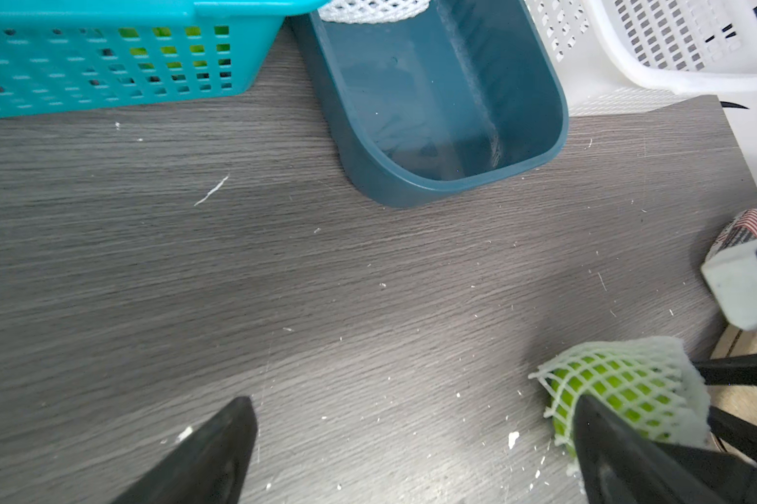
how much do i slide the jaws over and up or down so they're lined up on the teal basket @ (x=160, y=50)
Answer in centimeters. Round it. Left: 10 cm / up: 9 cm.
How far into the scene is the teal basket @ (x=160, y=50), counting from the camera? Answer in centimeters. Round it. 14 cm.
